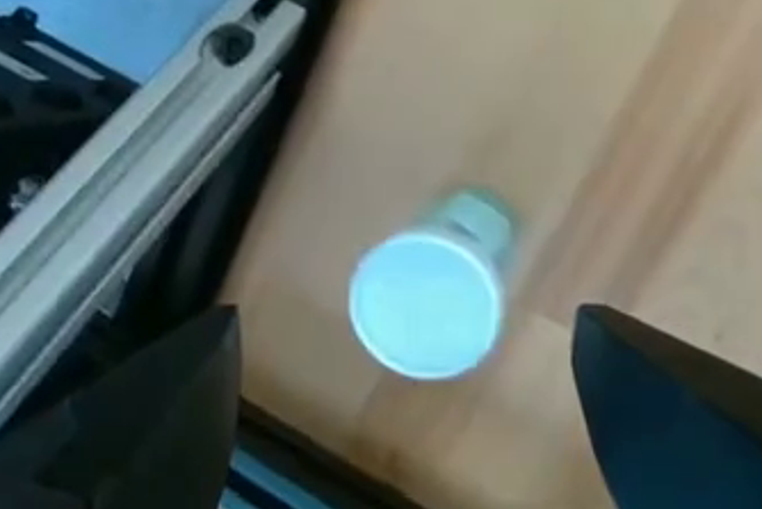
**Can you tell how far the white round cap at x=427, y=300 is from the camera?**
It's roughly 132 millimeters from the lens.

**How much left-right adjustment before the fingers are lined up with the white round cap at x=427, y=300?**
Just about 4 millimeters right.

